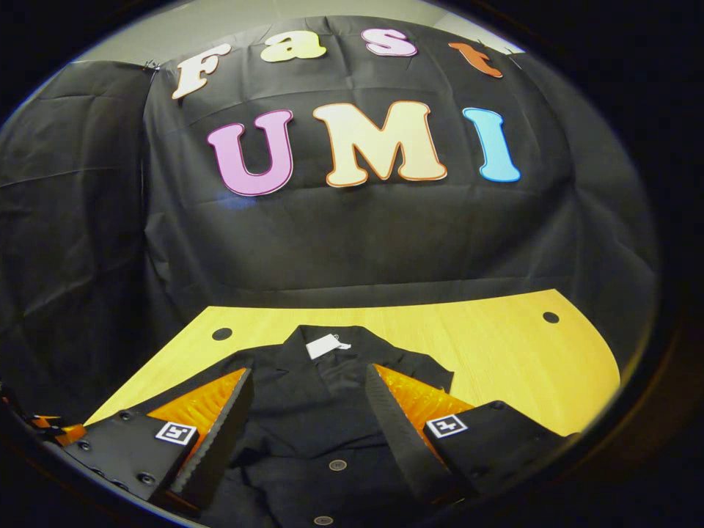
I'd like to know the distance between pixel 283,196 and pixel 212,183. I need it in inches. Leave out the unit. 9.9
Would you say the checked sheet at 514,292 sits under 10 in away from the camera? not in frame
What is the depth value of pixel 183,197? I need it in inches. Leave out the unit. 25.7
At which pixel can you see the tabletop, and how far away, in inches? 221,334, 18.7 in
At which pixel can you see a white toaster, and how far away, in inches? not found
